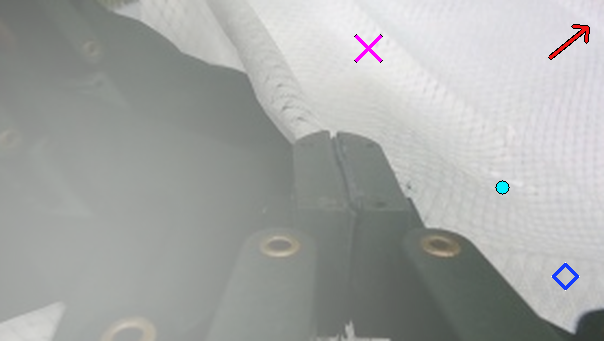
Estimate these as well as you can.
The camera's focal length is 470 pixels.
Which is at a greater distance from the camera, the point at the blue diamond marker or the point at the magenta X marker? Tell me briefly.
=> Farther: the point at the magenta X marker
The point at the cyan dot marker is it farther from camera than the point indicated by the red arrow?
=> No
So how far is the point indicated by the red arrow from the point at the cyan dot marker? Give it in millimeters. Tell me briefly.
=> roughly 166 millimetres
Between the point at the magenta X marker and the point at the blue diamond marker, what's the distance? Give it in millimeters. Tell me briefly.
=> Close to 172 millimetres.
